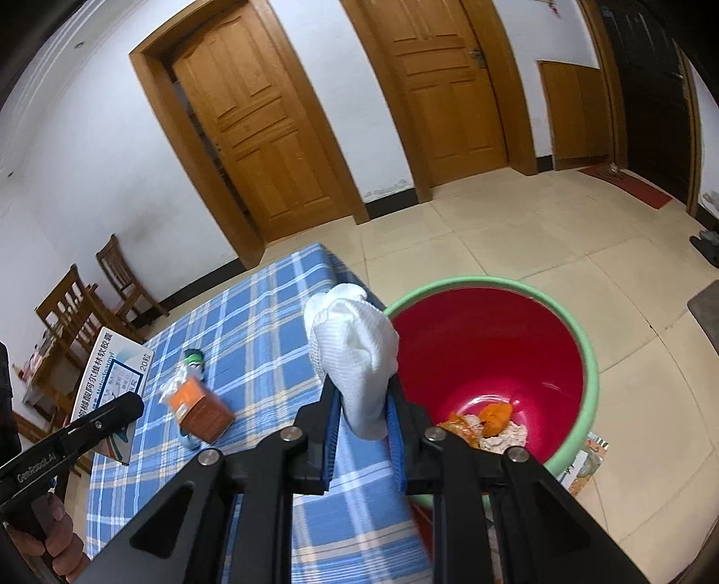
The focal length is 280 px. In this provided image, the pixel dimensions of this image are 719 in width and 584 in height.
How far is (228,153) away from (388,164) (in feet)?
3.928

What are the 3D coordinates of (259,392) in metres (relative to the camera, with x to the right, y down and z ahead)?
(-0.106, 0.084, 0.267)

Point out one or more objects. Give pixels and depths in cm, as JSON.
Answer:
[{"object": "bin", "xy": [589, 360], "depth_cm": 16.7}]

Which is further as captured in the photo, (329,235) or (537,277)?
(329,235)

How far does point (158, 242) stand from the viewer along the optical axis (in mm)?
1704

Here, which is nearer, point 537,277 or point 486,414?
point 486,414

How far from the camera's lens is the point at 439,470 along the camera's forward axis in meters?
0.066

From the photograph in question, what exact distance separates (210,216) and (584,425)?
2088 mm

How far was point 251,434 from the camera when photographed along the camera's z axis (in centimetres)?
23.1

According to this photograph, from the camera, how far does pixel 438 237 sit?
136.9 centimetres

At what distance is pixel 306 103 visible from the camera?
1.246m

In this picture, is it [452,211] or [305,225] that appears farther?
[305,225]

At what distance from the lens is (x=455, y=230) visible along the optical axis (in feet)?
4.476

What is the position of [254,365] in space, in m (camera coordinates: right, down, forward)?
(-0.124, 0.062, 0.303)

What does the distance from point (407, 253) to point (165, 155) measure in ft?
5.684

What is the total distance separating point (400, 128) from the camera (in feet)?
4.577

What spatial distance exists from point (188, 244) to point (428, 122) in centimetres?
196.9

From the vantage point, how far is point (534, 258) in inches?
40.11
